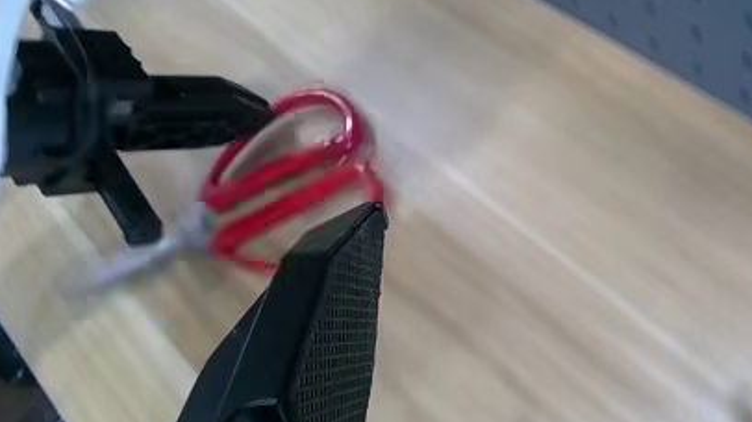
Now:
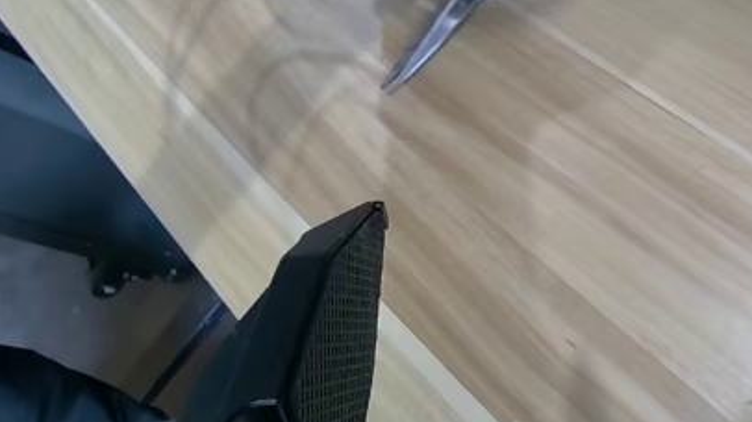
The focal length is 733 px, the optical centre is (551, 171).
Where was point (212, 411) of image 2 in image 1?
on the gripper
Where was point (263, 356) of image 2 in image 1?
on the gripper
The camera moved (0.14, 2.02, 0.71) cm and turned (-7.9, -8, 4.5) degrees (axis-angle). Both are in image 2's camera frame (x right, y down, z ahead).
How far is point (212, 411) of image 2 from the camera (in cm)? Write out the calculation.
Same point in image 1: it moves with the camera, so can't triangulate
Depth by eye: about 7.9 cm
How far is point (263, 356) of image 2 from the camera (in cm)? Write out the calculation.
Same point in image 1: it moves with the camera, so can't triangulate
Depth by eye: about 8.6 cm
